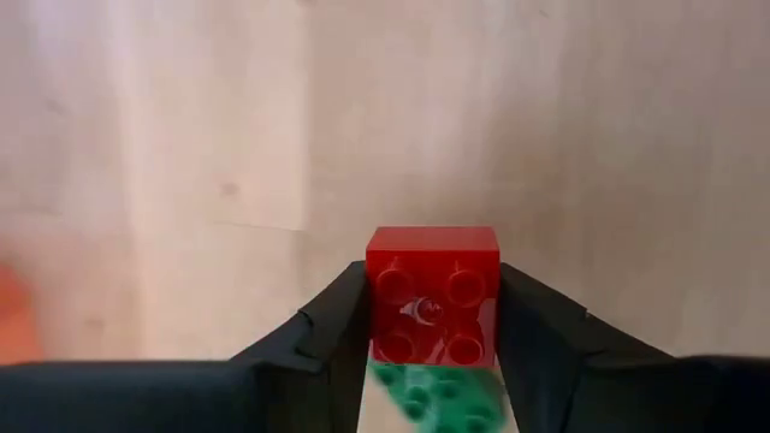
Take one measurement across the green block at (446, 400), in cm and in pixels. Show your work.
Actual size ≈ 3.9 cm
Edges: (391, 396), (500, 404)
Apparent size = √((500 - 391)² + (404 - 396)²) = 109 px
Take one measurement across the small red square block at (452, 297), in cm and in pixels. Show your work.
Actual size ≈ 2.9 cm
Edges: (373, 297), (497, 297)
Apparent size = 497 - 373 = 124 px
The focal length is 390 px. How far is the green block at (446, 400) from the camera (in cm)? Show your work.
Depth = focal length · actual size / apparent size = 390 · 3.9 / 109 = 14.0 cm
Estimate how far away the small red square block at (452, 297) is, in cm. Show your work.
Depth = focal length · actual size / apparent size = 390 · 2.9 / 124 = 9.1 cm
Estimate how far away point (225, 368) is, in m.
0.037
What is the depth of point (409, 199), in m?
0.150
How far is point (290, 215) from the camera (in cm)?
16.4
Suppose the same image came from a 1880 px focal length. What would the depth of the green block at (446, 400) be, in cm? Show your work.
Depth = focal length · actual size / apparent size = 1880 · 3.9 / 109 = 67.3 cm
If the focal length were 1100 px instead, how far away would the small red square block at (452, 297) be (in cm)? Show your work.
Depth = focal length · actual size / apparent size = 1100 · 2.9 / 124 = 25.7 cm
